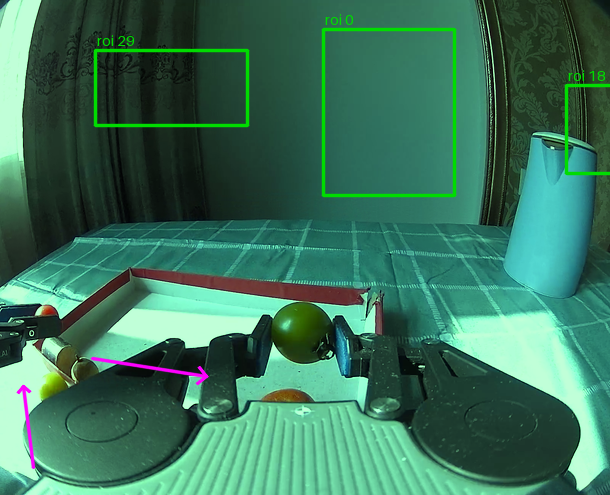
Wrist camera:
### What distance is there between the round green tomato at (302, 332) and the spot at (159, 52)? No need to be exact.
133 cm

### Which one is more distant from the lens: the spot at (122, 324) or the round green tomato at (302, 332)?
The spot at (122, 324)

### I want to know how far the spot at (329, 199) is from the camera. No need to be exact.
111 cm

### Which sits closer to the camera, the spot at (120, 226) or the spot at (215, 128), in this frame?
The spot at (120, 226)

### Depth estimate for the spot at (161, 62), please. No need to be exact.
91 cm

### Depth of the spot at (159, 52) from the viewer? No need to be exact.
89 cm

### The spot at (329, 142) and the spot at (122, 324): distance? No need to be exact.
96 cm

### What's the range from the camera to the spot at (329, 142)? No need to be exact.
103 cm

